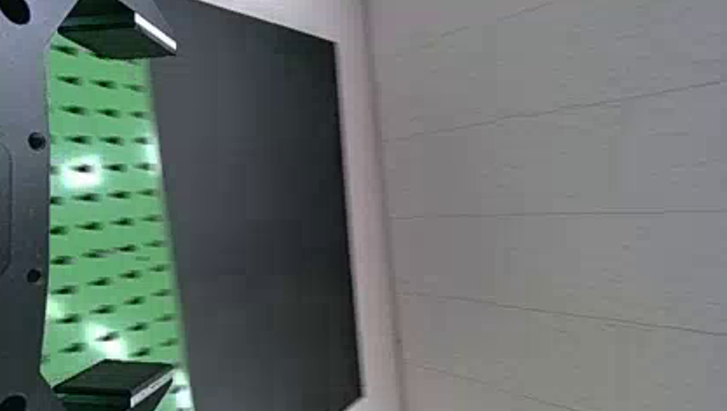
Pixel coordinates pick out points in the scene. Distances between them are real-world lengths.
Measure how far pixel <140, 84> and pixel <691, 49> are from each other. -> My estimate is 120.6 cm.
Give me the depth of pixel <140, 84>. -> Roughly 71.2 cm from the viewpoint.
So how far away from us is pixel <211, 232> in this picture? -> Estimated at 88.6 cm.
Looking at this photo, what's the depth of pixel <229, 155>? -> It's 92.2 cm away.
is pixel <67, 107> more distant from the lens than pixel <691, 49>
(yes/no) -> No.
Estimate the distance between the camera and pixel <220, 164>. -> Looks like 90.6 cm.
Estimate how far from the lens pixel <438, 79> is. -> Close to 127.2 cm.
